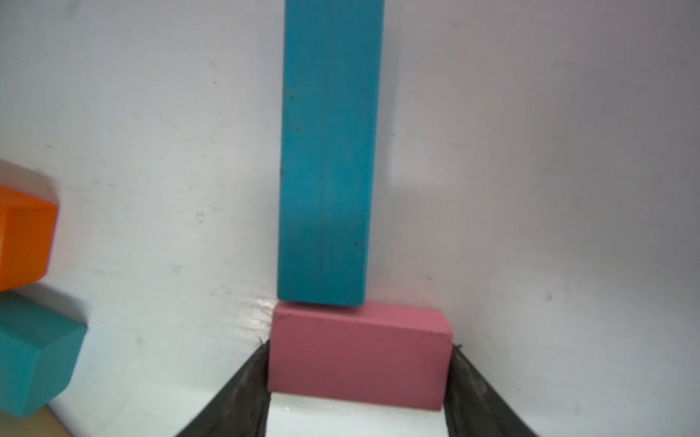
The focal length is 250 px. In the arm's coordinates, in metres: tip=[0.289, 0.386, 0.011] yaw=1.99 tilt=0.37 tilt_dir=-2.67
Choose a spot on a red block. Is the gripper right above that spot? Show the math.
Red block: pixel (370, 352)
Going straight down, the gripper lands at: (362, 359)
Error right in the picture: about 0.003 m
Error up in the picture: about 0.013 m
Picture right, in the arm's axes = (cos(yaw), sin(yaw)) = (cos(1.99), sin(1.99)) = (-0.407, 0.913)
Picture up, in the arm's axes = (-sin(yaw), cos(yaw)) = (-0.913, -0.407)
Move = error right * picture right + error up * picture up = 0.003 * (-0.407, 0.913) + 0.013 * (-0.913, -0.407) = (-0.013, -0.003) m
Target = tip + move = (0.289, 0.386) + (-0.013, -0.003) = (0.276, 0.383) m
Length of the move = sqrt((-0.013)^2 + (-0.003)^2) = 0.013 m
Lined up (within 0.02 m)? 0.013 < 0.02, so yes
